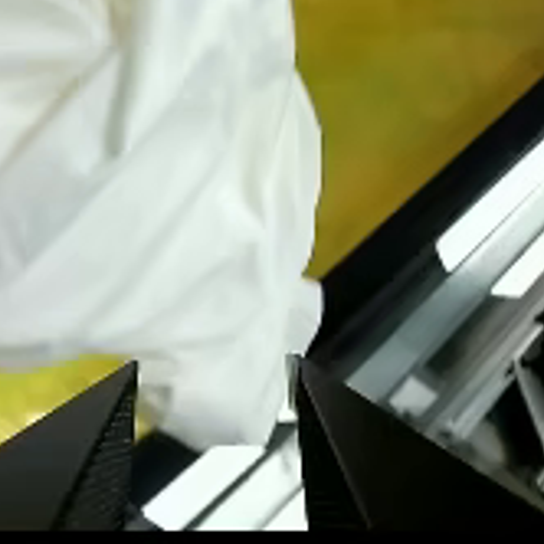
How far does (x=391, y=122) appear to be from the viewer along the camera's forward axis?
22.67 inches

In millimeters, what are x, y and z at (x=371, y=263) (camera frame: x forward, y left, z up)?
(582, -73, 6)

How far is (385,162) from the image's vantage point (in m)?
0.57

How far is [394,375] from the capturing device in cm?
59.7

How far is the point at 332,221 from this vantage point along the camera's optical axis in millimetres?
550

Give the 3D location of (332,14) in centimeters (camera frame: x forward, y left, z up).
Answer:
(53.0, -4.0, 17.2)

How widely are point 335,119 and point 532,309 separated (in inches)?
10.70

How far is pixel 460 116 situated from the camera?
62.7cm

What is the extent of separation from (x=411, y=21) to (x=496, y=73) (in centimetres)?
11.0

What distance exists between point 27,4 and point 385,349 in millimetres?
346

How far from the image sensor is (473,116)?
63.7 cm

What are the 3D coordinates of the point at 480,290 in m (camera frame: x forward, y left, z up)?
(0.656, -0.169, -0.015)

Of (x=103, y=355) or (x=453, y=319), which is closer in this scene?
(x=103, y=355)

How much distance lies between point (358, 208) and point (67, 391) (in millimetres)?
251

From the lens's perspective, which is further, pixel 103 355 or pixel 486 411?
pixel 486 411

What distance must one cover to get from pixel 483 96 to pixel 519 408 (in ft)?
0.86

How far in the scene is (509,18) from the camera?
2.155ft

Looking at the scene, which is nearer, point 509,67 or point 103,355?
point 103,355

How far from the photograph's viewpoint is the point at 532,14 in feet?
2.22

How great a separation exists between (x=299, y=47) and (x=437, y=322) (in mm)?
243

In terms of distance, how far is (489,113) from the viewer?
0.65 m
